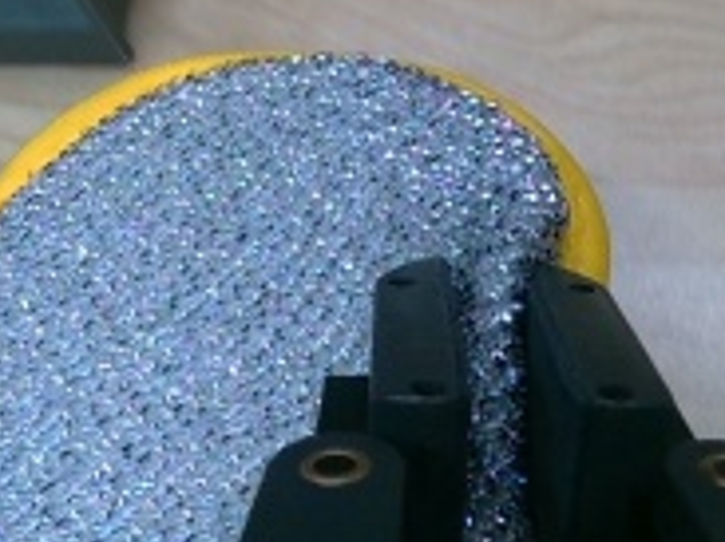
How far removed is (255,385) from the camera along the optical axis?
10.5 cm

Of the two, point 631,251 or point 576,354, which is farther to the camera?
point 631,251

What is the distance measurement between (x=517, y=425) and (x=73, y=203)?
7.0 centimetres

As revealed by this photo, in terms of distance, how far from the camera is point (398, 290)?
0.314 feet

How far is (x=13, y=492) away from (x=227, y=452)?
29mm

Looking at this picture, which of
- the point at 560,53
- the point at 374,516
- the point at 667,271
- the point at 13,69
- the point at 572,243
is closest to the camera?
the point at 374,516

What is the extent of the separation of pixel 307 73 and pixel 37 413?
0.058m

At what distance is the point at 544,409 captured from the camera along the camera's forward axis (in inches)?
3.34

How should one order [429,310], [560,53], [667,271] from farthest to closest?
[560,53]
[667,271]
[429,310]

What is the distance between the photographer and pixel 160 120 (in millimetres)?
126

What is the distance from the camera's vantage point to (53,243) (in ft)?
0.402

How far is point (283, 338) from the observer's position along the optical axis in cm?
10.6

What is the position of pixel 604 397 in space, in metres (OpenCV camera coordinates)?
(0.021, 0.011, 0.074)

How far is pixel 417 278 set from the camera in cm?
9.8

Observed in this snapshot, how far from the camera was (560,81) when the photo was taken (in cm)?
17.6

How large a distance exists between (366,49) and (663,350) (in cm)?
9.0

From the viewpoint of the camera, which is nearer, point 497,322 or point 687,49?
point 497,322

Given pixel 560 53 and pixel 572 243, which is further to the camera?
pixel 560 53

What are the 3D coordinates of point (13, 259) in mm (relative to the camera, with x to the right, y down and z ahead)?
(-49, -2, 125)

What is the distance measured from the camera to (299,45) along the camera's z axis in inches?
7.61

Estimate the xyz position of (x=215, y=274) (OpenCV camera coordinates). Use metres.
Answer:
(-0.019, 0.001, 0.113)

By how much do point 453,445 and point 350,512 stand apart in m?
0.014

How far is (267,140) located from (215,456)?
0.142 ft
